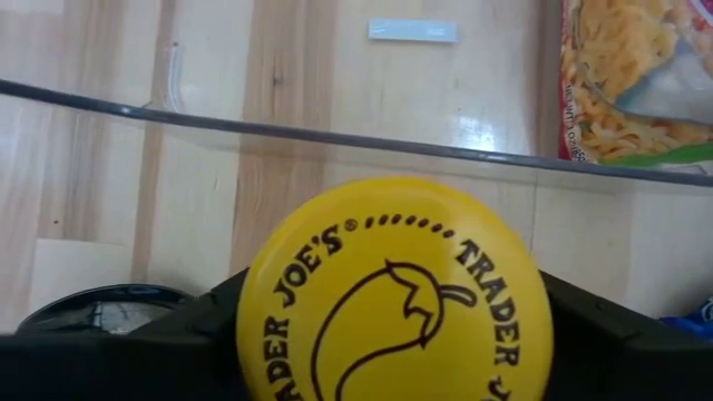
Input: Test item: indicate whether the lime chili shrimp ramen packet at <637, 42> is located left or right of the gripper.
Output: Right
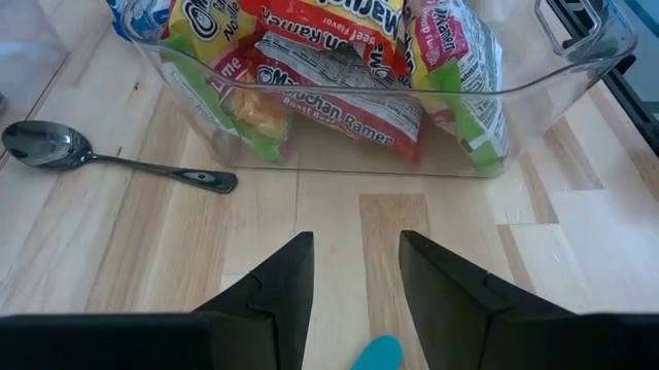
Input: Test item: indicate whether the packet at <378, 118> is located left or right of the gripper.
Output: Right
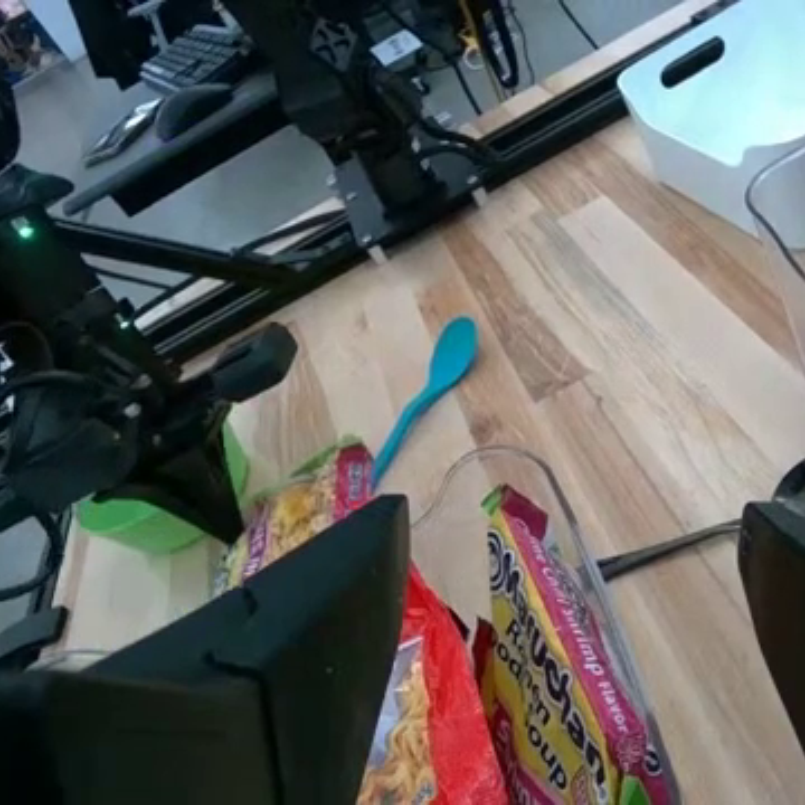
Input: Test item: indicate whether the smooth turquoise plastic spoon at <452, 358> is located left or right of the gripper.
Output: Left
